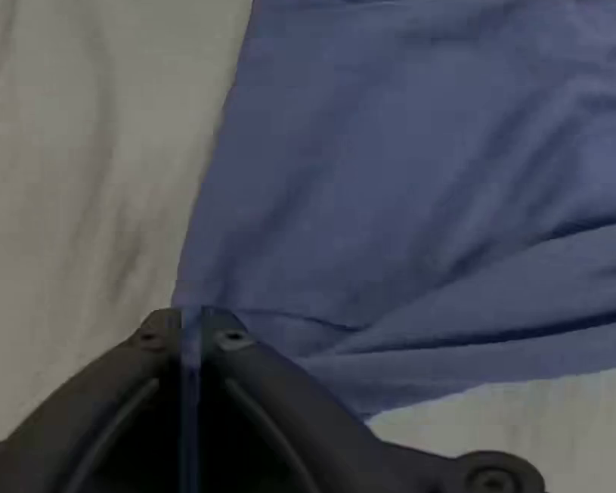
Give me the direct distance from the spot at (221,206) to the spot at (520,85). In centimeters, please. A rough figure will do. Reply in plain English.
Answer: My estimate is 19 cm.
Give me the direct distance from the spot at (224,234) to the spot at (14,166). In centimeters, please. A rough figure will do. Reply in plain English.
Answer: My estimate is 12 cm.
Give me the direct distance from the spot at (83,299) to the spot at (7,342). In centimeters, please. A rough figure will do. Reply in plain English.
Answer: My estimate is 4 cm.
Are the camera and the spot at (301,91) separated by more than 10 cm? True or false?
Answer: true
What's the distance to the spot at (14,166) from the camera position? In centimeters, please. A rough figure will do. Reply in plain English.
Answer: 19 cm or so.
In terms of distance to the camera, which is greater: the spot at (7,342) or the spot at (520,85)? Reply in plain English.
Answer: I'd go with the spot at (520,85).
